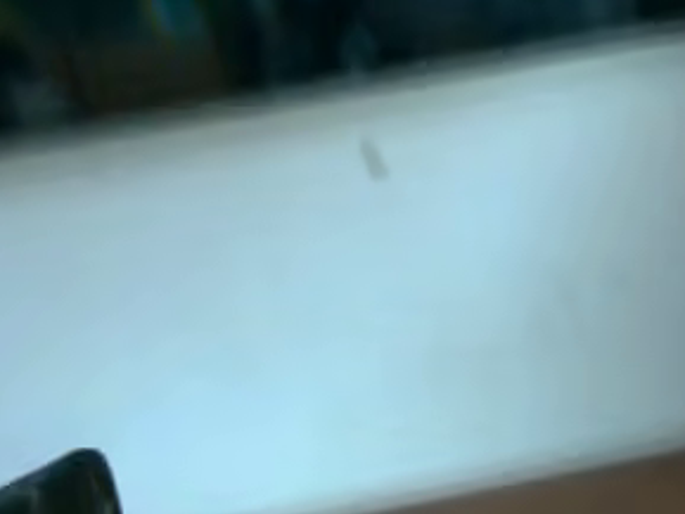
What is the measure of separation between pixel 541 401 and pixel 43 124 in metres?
0.511

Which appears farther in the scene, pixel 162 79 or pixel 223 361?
pixel 223 361

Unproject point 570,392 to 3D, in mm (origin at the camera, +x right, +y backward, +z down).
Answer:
(220, -725, 131)

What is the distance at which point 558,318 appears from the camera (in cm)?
70.6

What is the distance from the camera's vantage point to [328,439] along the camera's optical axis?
2.477 feet

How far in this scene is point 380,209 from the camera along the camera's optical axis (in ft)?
2.273

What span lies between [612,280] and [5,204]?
1.763ft

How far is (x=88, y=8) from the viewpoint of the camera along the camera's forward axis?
68.8 centimetres

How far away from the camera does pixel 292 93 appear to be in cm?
68.8

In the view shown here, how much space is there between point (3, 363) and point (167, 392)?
5.59 inches

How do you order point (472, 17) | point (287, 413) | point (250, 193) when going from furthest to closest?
point (287, 413) → point (250, 193) → point (472, 17)

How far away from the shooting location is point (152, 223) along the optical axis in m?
0.714

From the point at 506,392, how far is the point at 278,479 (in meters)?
0.233

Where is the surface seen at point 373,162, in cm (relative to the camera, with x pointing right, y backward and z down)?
(3.0, -68.3, -8.4)

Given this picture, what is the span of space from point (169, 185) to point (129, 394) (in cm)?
19.9

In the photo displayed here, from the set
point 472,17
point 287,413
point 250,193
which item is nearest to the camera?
point 472,17

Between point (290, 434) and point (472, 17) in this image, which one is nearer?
point (472, 17)

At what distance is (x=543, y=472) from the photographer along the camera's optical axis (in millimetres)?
742

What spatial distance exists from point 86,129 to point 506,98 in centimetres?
36.3

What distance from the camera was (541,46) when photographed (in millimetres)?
656

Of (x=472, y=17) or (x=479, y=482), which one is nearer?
(x=472, y=17)

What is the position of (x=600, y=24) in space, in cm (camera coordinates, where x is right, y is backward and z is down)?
(22.8, -64.6, -20.6)

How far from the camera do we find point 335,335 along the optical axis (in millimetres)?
727
